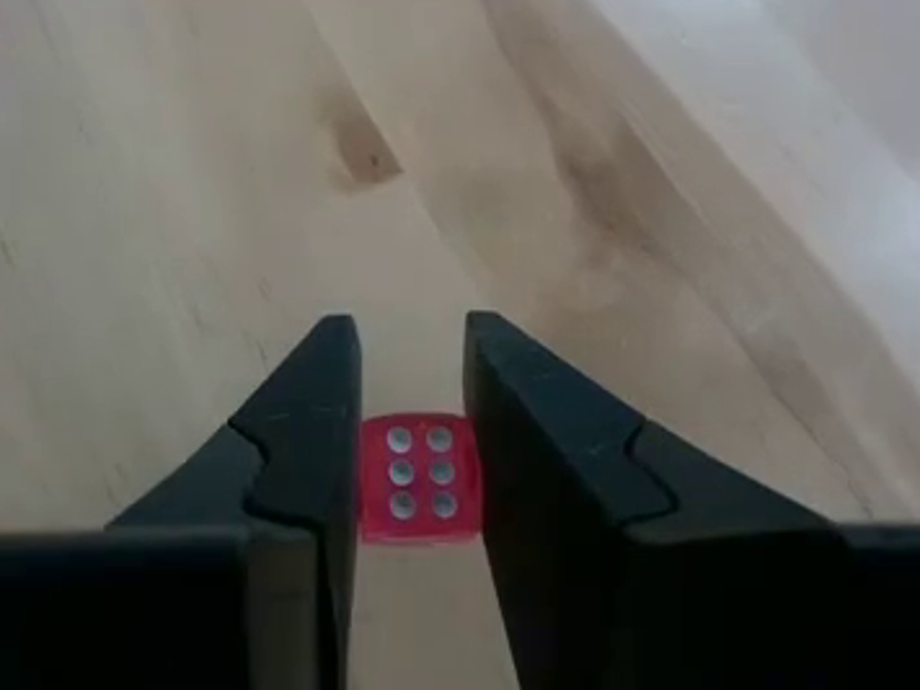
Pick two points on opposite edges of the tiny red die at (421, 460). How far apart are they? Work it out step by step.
Physical size ~ 1.4 cm
Opposite edges: (421, 414), (421, 541)
Size in the image = 541 - 414 = 127 px
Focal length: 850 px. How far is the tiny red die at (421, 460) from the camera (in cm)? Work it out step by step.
Distance from the camera = focal length * physical size / size in the image = 850 * 1.4 / 127 = 9.4 cm
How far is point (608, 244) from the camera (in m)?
0.147
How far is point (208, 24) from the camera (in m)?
0.162
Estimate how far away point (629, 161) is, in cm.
15.5
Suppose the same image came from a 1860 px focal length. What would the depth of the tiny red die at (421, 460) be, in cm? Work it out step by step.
Distance from the camera = focal length * physical size / size in the image = 1860 * 1.4 / 127 = 20.5 cm
